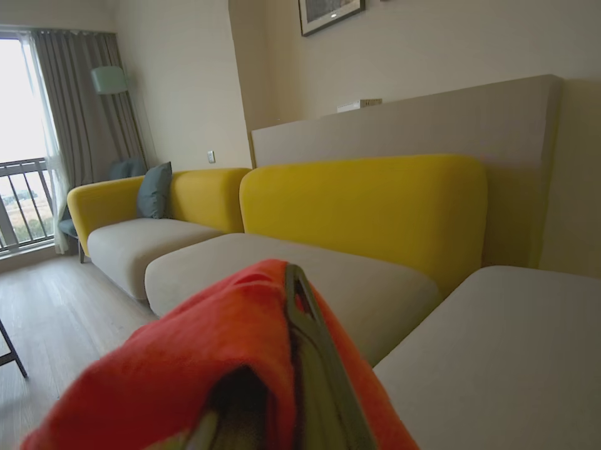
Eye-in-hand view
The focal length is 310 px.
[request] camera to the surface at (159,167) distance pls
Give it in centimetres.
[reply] The depth is 224.2 centimetres.
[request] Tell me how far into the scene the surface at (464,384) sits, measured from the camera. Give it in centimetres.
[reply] About 50.5 centimetres.
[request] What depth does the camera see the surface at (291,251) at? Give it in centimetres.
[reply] Approximately 120.3 centimetres.
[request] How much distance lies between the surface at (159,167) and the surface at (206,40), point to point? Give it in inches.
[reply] Around 36.9 inches, point to point.
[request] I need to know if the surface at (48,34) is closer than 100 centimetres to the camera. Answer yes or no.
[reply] No
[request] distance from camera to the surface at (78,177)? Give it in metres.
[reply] The surface at (78,177) sits about 2.812 metres away.
